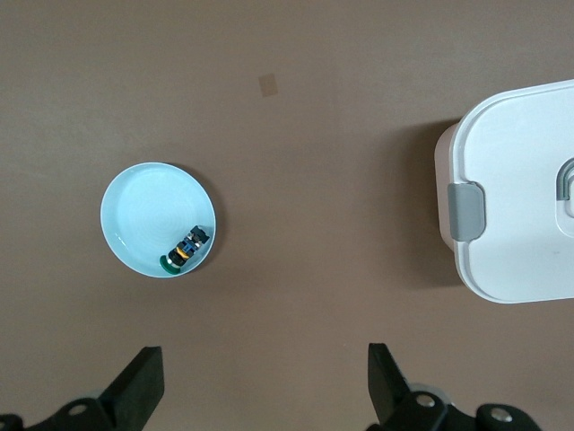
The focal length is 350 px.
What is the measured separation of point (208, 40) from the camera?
50.6cm

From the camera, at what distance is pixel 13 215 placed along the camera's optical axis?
0.580 m

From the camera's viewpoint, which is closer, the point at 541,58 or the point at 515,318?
the point at 541,58

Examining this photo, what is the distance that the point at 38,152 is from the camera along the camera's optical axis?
55.5cm

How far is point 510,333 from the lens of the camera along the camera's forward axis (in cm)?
56.8

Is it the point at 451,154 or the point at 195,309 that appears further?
the point at 195,309

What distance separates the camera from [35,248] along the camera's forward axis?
590 millimetres

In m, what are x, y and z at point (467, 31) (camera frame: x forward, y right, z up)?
(0.483, 0.250, 0.263)

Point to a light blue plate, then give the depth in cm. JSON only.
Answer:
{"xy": [135, 206], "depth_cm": 56.2}

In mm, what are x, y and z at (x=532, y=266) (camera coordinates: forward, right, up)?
(387, 273, -53)

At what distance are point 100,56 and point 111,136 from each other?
11.9 centimetres

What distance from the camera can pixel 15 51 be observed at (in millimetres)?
526

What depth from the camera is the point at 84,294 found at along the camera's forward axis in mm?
602

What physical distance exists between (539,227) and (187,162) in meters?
0.474

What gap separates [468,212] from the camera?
377mm

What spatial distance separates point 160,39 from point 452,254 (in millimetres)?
553

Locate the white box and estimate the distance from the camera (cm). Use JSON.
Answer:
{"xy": [516, 135], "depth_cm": 36.0}

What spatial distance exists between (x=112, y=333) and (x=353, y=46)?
61.9 centimetres
